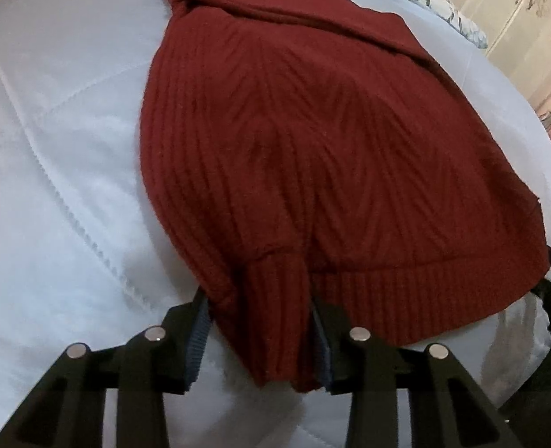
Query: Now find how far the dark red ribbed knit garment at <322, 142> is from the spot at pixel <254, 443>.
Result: 16.8 centimeters.
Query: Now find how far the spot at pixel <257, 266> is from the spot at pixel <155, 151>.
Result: 7.8 centimeters.
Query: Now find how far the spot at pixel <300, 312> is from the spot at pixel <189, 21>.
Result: 25.6 centimeters.
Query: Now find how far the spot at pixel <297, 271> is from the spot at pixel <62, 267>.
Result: 11.1 centimeters.
